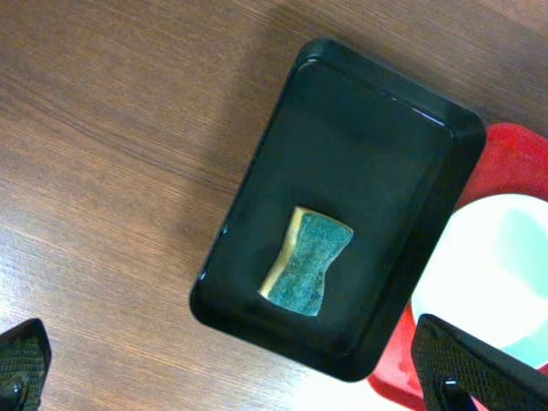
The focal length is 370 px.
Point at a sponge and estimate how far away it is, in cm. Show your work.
Pixel: (317, 238)
Opposite edges: (285, 308), (326, 216)
Span in the image = √((326 − 285)² + (308 − 216)²) = 101 px
Physical span ≈ 9.4 cm
Distance from the camera = focal length × physical span ÷ span in the image = 370 × 9.4 ÷ 101 = 34.4 cm
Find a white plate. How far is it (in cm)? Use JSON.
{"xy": [508, 274], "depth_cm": 38.1}
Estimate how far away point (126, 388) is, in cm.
36.9
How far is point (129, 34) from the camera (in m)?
0.341
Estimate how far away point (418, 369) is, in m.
0.094
